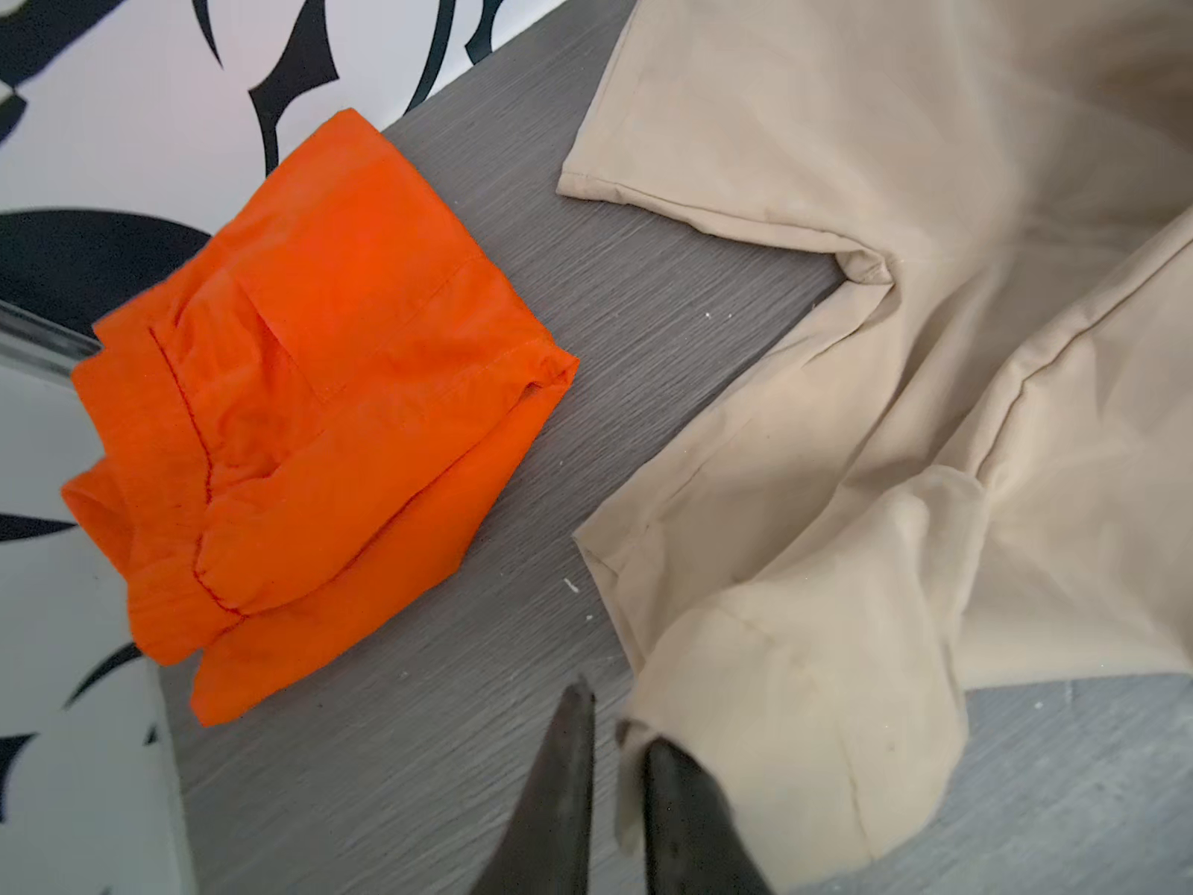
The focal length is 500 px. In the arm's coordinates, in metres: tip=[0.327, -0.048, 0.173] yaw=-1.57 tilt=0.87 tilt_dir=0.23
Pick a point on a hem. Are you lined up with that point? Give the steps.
Hem: at (654, 699)
Going straight down, the gripper lands at: (694, 669)
Error right in the image ≈ 0.011 m (measured parallel to the ground, though from here the point appears left of the landing spot)
Error up in the image ≈ 0.005 m (measured parallel to the ground, though from here the point appears below the landing spot)
Image right, in the arm's axes = (cos(yaw), sin(yaw)) = (cos(-1.57), sin(-1.57)) = (0.001, -1.000)
Image up, in the arm's axes = (-sin(yaw), cos(yaw)) = (1.000, 0.001)
Move = error right * image right + error up * image up = 0.011 * (0.001, -1.000) + 0.005 * (1.000, 0.001) = (0.005, -0.011) m
Goal = tip + move = (0.327, -0.048) + (0.005, -0.011) = (0.332, -0.059) m
Length of the move = sqrt(0.005^2 + (-0.011)^2) = 0.012 m
Lined up (within 0.02 m)? 0.012 < 0.02, so yes
